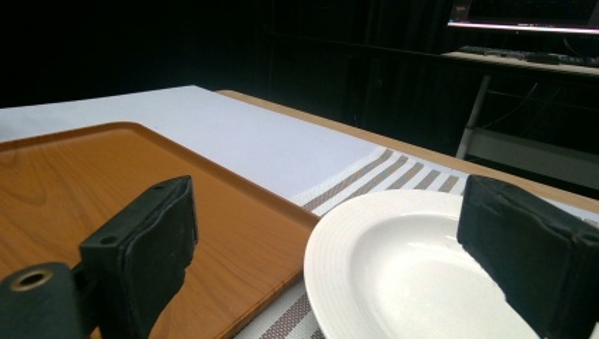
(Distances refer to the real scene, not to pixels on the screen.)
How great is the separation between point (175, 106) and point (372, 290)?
0.50 metres

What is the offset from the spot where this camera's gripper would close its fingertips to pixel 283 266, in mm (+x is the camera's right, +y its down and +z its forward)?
(-21, 66, 117)

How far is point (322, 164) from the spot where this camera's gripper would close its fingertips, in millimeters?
287

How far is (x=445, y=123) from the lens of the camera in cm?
187.5

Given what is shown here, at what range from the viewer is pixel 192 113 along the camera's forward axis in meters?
0.54

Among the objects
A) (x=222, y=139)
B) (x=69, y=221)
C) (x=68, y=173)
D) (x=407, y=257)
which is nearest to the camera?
(x=407, y=257)

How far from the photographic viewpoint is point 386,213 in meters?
0.25

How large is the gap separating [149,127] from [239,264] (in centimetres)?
32.9

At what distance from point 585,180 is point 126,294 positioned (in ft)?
5.22

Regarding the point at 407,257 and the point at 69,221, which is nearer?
the point at 407,257

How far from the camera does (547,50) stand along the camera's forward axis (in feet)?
4.45

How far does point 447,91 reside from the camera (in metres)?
1.81

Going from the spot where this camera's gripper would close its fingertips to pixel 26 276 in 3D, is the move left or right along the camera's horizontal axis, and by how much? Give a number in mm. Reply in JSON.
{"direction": "left", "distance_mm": 60}

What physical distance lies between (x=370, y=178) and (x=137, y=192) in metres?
0.26

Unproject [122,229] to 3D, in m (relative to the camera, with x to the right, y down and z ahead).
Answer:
(-0.037, 0.013, 0.065)

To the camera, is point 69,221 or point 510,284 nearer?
point 510,284

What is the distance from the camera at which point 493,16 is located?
4.505 ft

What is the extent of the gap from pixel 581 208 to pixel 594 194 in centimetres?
114.4

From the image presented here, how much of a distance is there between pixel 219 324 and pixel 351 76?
154.5cm

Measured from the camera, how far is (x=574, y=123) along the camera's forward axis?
142.9 centimetres

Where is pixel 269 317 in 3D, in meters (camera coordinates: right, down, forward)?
(-0.019, 0.093, 0.192)

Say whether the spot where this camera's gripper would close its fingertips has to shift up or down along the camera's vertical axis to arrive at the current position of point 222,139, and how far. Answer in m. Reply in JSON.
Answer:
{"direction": "up", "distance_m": 0.051}

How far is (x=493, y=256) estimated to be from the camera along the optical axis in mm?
74

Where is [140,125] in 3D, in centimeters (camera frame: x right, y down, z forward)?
(-22.6, -6.3, 43.6)

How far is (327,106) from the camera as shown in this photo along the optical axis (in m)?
1.65

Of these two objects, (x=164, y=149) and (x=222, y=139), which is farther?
(x=222, y=139)

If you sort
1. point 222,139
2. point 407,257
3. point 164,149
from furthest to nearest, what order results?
1. point 222,139
2. point 164,149
3. point 407,257
